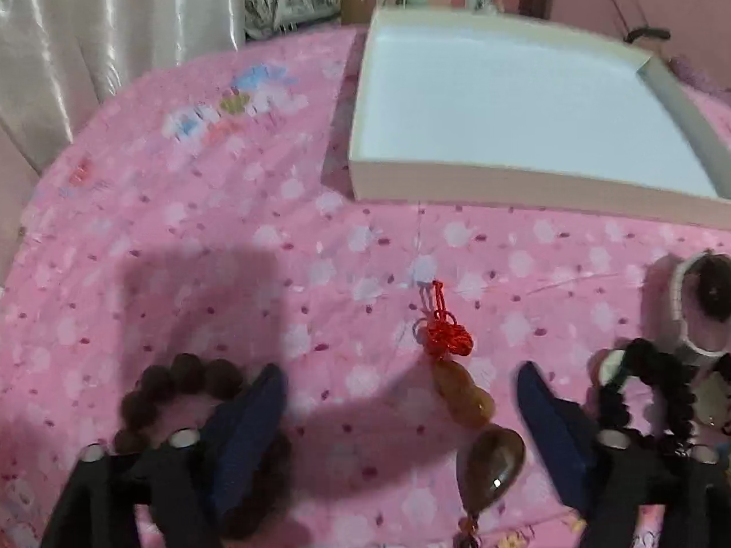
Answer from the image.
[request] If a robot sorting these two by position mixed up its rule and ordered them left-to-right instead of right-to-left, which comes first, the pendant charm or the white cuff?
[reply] the pendant charm
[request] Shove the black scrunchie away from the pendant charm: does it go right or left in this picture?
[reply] right
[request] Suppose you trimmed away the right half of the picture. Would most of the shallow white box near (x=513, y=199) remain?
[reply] no
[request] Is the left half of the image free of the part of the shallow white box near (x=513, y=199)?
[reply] yes
